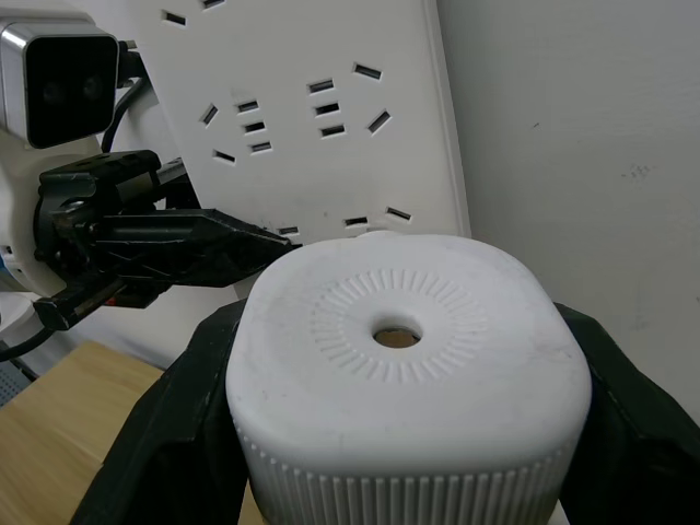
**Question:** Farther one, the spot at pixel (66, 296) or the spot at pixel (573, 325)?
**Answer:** spot at pixel (66, 296)

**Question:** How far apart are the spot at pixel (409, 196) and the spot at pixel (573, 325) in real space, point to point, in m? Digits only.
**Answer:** 0.065

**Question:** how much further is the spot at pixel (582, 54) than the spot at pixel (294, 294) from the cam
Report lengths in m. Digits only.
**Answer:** 0.055

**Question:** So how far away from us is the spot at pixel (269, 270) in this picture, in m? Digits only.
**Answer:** 0.086

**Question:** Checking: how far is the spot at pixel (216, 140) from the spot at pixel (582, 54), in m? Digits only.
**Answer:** 0.119

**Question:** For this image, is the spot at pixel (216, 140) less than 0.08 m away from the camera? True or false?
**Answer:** False

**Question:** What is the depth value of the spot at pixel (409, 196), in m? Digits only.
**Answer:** 0.129

